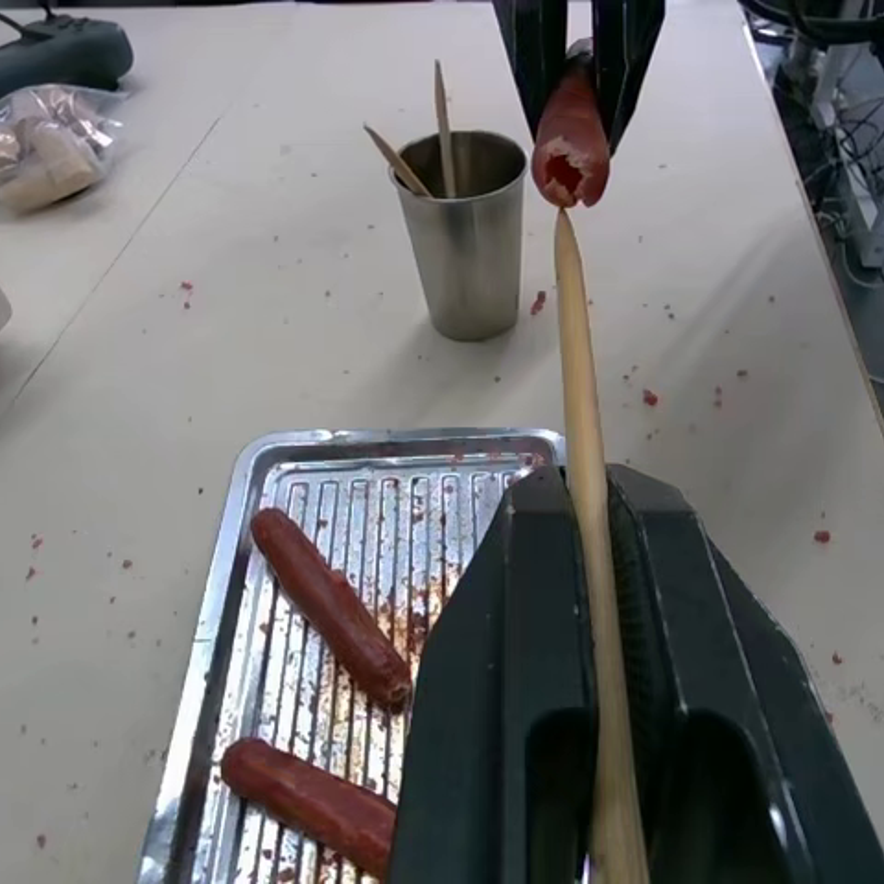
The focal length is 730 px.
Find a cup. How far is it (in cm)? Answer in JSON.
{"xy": [466, 238], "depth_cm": 30.7}
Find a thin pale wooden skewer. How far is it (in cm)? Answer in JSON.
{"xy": [446, 137], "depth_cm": 31.3}
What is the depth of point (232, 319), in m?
0.378
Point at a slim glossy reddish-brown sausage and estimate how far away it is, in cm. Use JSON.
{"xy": [319, 590], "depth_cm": 24.9}
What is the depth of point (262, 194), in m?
0.461
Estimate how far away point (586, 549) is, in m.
0.082
